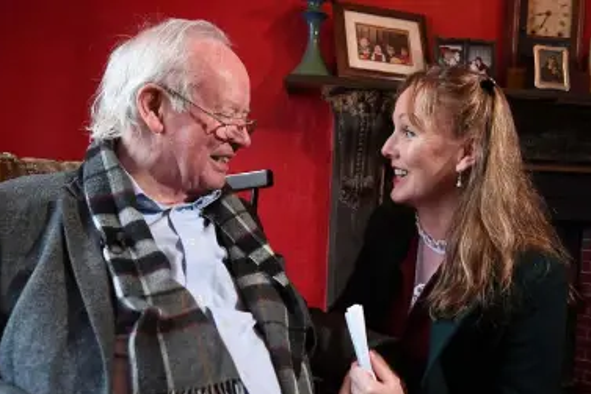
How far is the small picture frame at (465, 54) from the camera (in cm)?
249.8
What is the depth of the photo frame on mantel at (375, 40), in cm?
241.6
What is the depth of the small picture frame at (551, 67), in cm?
251.0
